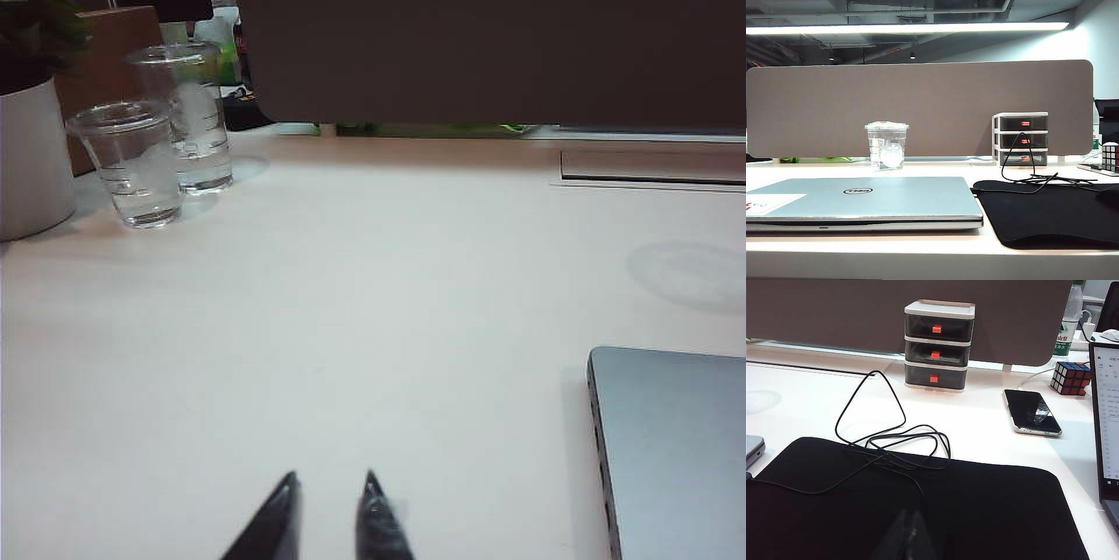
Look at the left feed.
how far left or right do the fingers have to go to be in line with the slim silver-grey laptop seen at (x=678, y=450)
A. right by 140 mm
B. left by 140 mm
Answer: A. right by 140 mm
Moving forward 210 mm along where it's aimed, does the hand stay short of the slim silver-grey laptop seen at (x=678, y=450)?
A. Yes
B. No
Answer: B. No
